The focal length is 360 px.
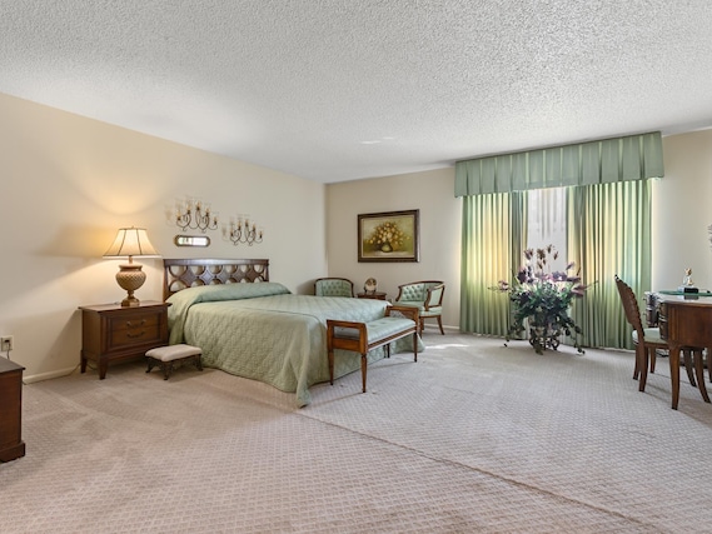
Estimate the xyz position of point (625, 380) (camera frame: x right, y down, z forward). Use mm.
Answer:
(2478, 1049, 3364)

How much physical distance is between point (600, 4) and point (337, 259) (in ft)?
17.3

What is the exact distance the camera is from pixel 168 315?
407cm

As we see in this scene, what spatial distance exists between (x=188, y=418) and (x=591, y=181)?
16.6 feet

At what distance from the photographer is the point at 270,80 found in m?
2.93

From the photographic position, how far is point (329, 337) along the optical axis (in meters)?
3.26

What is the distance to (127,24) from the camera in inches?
87.8

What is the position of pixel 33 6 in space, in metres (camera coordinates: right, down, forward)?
(-1.87, -1.51, 2.08)

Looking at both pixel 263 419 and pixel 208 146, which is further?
pixel 208 146

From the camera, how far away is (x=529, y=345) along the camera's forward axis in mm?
4745

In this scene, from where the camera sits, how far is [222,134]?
164 inches

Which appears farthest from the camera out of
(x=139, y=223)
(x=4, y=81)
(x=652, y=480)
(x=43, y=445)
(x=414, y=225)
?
(x=414, y=225)

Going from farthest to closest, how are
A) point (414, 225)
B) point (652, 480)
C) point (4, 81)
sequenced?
1. point (414, 225)
2. point (4, 81)
3. point (652, 480)

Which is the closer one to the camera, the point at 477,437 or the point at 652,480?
the point at 652,480

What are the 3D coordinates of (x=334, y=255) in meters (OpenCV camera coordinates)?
(-0.41, -0.22, 6.90)

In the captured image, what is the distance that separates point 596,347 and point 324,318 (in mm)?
3617

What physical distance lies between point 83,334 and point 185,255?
141 cm

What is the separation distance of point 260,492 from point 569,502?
146 cm

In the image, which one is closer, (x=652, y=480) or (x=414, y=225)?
(x=652, y=480)

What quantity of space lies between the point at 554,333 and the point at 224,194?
4.68 metres

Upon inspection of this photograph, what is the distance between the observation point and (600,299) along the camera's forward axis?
459 centimetres

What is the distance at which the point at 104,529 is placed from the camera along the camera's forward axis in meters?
1.50

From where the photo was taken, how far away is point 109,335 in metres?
3.41
